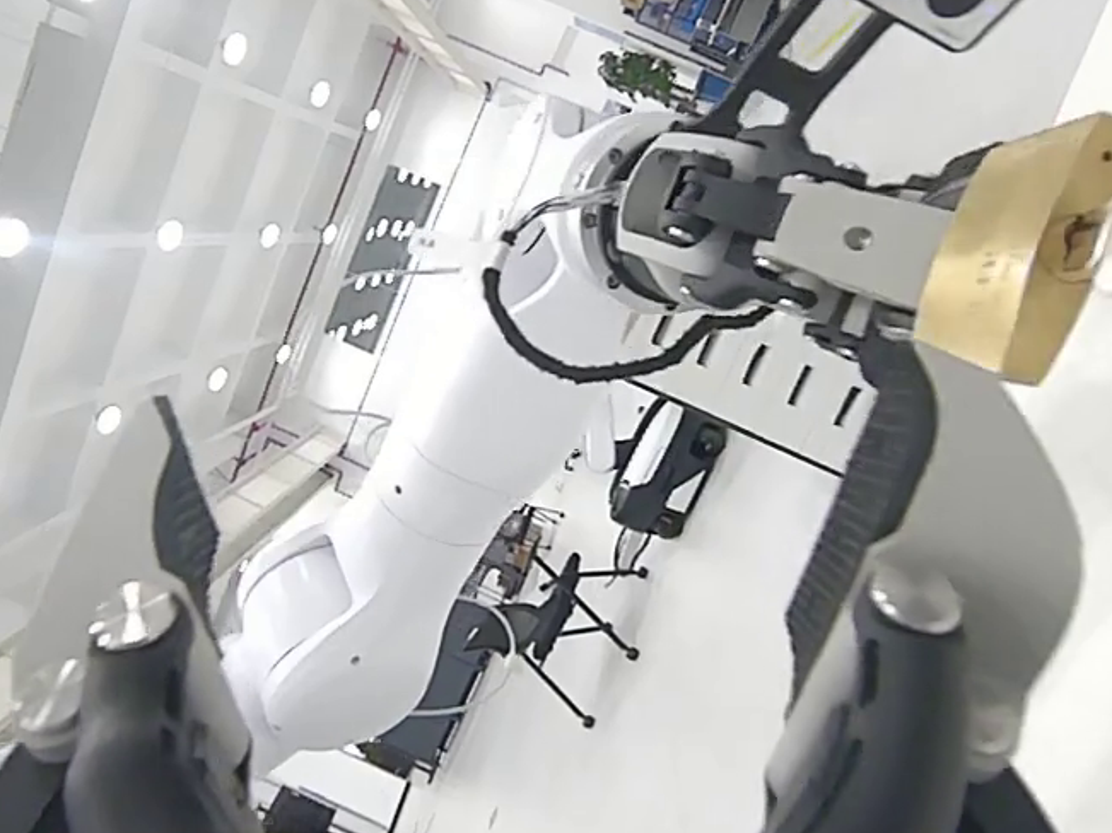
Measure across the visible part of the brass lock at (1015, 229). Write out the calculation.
True size ≈ 2.6 cm
Edges: (957, 206), (1095, 262)
Apparent size = √((1095 - 957)² + (262 - 206)²) = 149 px
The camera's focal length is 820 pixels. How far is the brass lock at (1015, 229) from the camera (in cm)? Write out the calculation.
Distance = focal length · true size / apparent size = 820 · 2.6 / 149 = 14.3 cm
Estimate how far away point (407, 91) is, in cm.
649.5
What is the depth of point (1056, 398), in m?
0.429
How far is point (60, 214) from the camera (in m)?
4.029
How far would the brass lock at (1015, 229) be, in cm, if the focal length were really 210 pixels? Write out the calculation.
Distance = focal length · true size / apparent size = 210 · 2.6 / 149 = 3.7 cm
